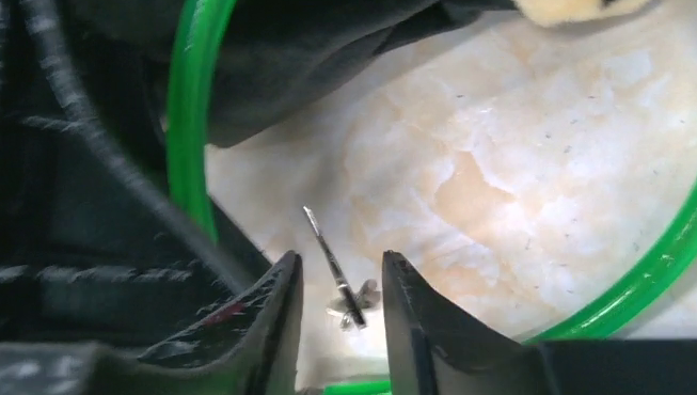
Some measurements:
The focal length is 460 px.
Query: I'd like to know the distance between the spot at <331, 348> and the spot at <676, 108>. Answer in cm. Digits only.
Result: 17.4
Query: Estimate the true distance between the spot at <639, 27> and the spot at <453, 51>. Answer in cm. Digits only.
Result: 7.4
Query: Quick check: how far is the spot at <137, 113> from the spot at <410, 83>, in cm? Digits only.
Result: 11.8
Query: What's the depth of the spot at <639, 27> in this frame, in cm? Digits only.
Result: 17.4
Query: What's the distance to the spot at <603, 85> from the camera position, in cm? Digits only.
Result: 17.7
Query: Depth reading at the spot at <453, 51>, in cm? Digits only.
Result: 20.8
